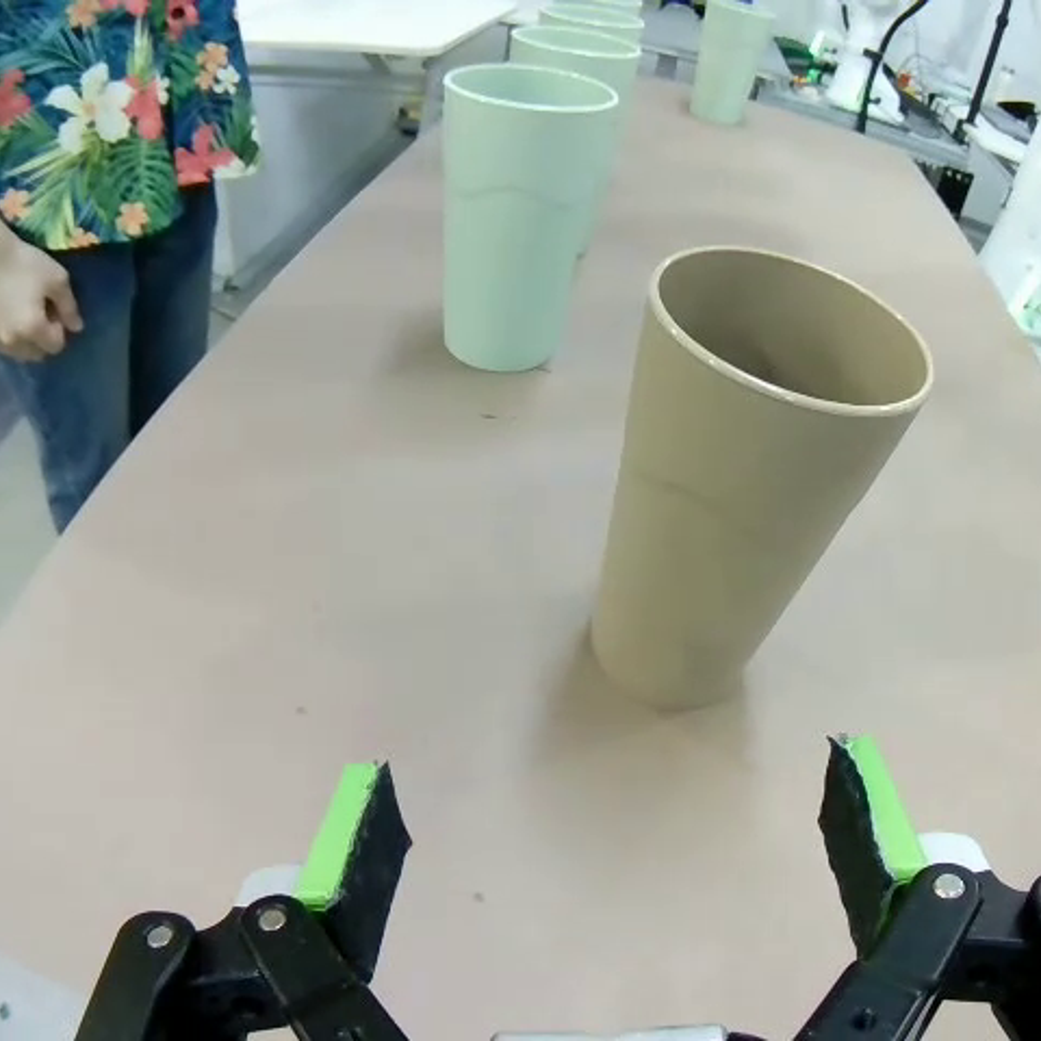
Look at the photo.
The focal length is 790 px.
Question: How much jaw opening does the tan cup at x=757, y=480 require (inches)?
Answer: approximately 2.9 in

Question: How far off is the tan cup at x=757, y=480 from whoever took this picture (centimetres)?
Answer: approximately 20.2 cm

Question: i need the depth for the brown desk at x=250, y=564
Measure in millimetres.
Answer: approximately 326 mm

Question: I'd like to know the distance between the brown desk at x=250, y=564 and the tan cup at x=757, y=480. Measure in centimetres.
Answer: approximately 22.6 cm

